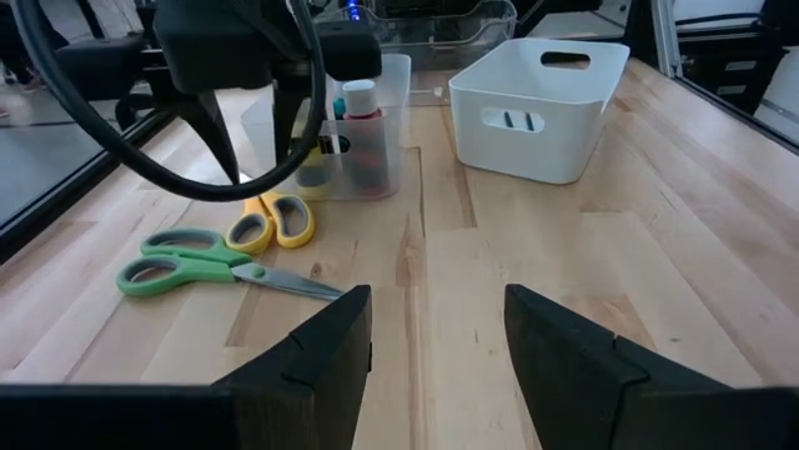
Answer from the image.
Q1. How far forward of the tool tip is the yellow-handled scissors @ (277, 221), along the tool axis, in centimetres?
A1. 23.2

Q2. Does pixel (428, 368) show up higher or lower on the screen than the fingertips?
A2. lower

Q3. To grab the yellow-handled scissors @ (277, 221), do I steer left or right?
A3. left

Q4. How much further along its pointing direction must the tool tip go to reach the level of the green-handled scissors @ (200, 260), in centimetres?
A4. 18.7

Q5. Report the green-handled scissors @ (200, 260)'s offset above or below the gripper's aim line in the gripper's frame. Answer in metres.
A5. 0.074 down

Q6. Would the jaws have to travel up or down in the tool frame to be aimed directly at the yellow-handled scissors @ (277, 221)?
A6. down

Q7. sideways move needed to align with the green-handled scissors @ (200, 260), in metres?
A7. 0.168 left

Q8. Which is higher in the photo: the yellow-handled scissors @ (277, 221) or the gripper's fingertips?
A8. the yellow-handled scissors @ (277, 221)

